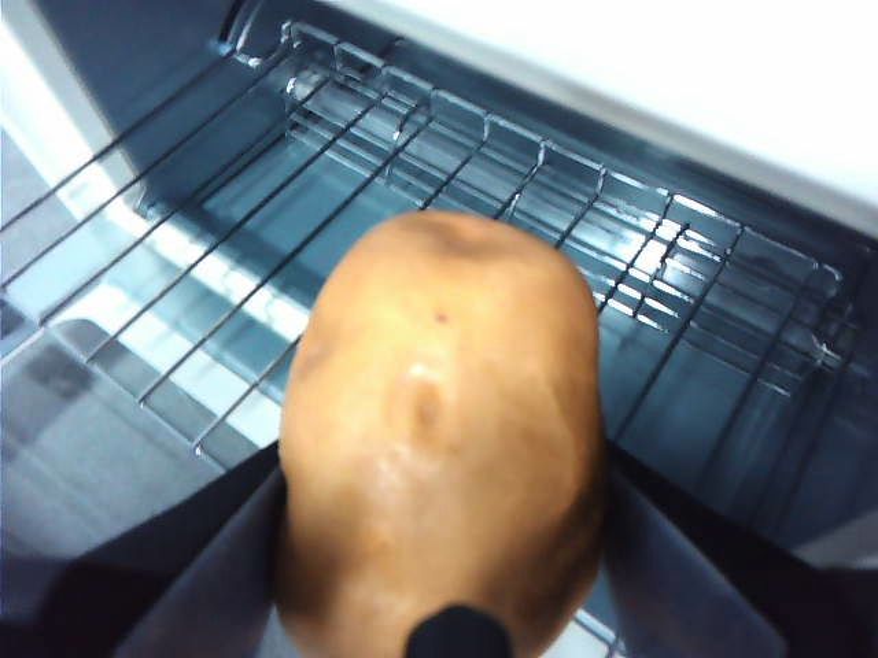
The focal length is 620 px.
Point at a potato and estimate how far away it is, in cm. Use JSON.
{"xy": [443, 444], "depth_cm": 8.5}
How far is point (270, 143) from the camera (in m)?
0.293
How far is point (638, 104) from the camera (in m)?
0.155
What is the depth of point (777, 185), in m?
0.153
